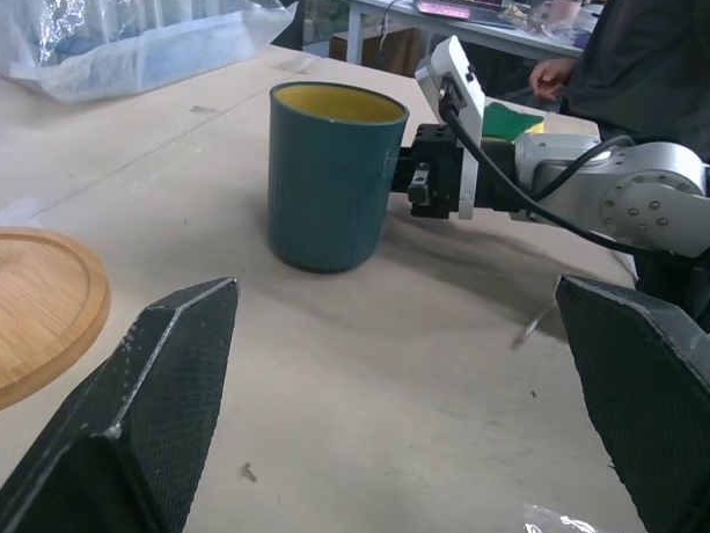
[request] Farther one, point 547,327 or point 213,394?
[reply] Point 547,327.
[request] Tell me how far into the scene point 134,152 sits, measured from the camera. A rough figure will do.
[reply] About 38 centimetres.
[request] point 493,179 or point 602,364 nearer to camera
[reply] Point 602,364.
[request] From the camera, how far is point 631,426? A rough figure will do.
[reply] About 7 centimetres.
[request] Checking: how far is point 621,59 from my camera right now? A rough figure will do.
[reply] About 95 centimetres.
[request] Give me the direct distance from point 547,327 to point 631,426. A rough figure will do.
[reply] About 21 centimetres.
